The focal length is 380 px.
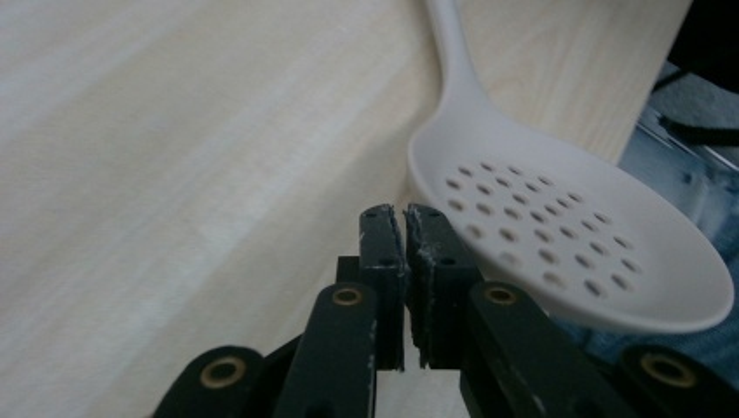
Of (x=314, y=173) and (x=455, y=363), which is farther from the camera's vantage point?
(x=314, y=173)

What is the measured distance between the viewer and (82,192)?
12.7 cm

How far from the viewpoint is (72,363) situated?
0.111m

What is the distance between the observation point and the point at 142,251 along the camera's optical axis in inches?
4.94

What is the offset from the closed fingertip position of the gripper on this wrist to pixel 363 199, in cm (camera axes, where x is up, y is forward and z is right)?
(1.1, 3.8, -1.2)

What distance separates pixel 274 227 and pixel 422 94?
93mm

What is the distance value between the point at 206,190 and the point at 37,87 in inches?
2.74

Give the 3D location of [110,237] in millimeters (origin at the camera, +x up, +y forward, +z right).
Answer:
(-9, 125, -86)

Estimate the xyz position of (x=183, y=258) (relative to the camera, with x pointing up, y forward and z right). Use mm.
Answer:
(-17, 128, -63)

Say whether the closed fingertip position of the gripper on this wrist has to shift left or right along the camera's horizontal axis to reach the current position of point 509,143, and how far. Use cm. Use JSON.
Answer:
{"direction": "right", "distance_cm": 5.5}

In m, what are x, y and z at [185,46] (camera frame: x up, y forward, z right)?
(0.067, 0.154, -0.076)

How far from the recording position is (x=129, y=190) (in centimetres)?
13.1

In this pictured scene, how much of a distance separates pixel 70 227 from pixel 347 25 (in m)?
0.140

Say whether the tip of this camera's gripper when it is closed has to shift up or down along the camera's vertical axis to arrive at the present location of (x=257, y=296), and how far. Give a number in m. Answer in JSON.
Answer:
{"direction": "down", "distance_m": 0.023}

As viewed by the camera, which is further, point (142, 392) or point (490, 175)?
point (490, 175)

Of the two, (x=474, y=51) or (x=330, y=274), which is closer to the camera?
(x=330, y=274)

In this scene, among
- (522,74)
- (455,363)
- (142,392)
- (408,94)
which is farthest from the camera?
(522,74)

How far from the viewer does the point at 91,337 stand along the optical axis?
0.114m

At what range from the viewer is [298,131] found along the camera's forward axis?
0.154m

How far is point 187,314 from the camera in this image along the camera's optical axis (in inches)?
4.84

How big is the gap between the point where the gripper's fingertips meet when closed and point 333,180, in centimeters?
4.9

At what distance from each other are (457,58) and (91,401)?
0.626 ft

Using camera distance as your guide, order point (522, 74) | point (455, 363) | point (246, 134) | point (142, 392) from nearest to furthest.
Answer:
point (455, 363) → point (142, 392) → point (246, 134) → point (522, 74)

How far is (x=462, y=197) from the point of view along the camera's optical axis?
14.1 cm

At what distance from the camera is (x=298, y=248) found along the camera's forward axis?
5.47 inches

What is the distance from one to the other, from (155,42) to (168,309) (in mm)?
106

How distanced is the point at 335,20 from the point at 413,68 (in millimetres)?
44
